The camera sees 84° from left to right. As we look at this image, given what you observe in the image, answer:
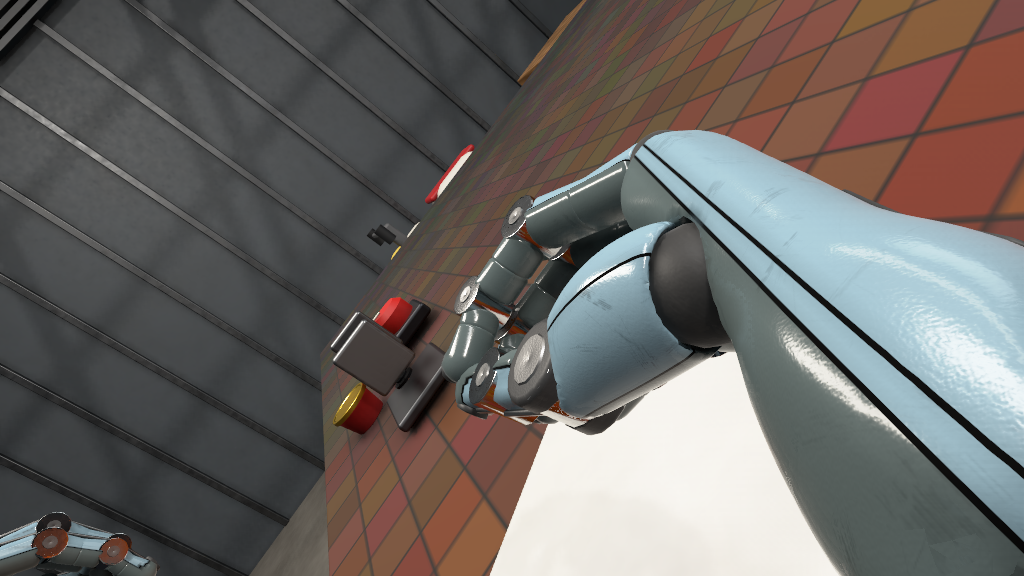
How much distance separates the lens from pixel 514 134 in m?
1.93

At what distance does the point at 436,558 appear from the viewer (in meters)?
0.56

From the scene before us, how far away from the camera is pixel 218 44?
14.896 feet

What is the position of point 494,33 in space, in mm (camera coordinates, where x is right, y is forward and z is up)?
(-162, 5266, 2353)

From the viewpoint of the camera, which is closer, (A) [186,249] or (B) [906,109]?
(B) [906,109]

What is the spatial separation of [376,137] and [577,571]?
16.388 feet

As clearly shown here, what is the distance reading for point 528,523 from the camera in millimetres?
444

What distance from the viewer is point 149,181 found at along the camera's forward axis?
4437mm

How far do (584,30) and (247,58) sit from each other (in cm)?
355.8

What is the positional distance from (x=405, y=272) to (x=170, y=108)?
12.008ft

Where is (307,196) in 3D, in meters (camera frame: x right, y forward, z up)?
(-1.729, 4.817, 0.774)

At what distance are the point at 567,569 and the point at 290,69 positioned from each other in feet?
16.85

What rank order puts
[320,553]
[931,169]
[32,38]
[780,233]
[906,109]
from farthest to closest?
[32,38] → [320,553] → [906,109] → [931,169] → [780,233]

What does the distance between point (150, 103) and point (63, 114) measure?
589 millimetres

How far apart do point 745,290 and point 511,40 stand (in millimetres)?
5726

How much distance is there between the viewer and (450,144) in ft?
17.02

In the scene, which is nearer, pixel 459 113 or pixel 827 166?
pixel 827 166

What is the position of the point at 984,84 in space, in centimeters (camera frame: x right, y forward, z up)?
(31.1, 37.5, 13.4)

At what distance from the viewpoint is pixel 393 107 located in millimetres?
5007

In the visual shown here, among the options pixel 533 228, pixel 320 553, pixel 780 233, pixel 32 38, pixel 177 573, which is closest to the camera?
pixel 780 233

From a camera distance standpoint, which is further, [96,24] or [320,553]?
[96,24]

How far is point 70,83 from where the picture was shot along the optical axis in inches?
166.89

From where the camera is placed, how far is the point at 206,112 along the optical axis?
178.69 inches
